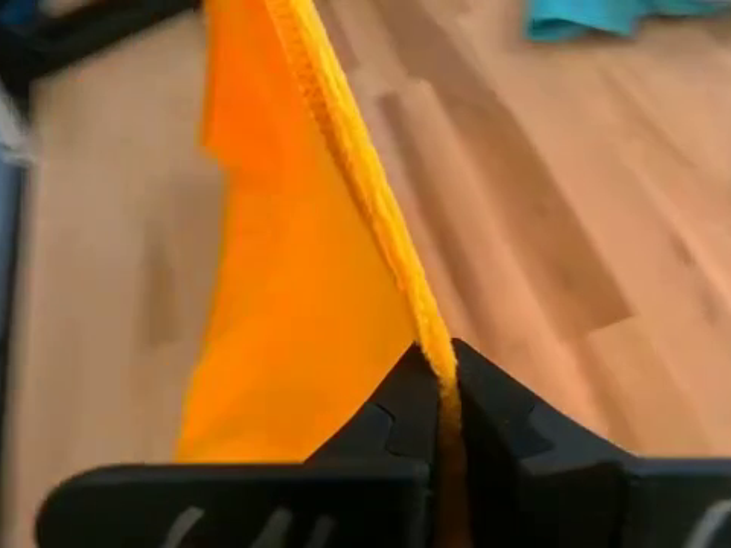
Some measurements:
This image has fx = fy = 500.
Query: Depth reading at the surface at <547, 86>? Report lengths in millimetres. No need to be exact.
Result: 331
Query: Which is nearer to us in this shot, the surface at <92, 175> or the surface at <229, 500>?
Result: surface at <229, 500>
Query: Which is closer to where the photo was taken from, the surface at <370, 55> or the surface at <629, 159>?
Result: surface at <629, 159>
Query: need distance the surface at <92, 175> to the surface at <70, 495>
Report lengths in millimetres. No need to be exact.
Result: 446
